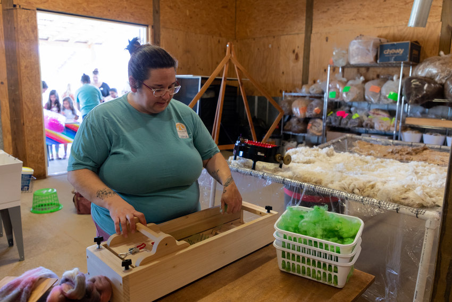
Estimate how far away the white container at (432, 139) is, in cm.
396.9
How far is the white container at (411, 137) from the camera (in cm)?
406.6
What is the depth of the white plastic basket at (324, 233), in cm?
102.7
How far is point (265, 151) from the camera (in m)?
2.096
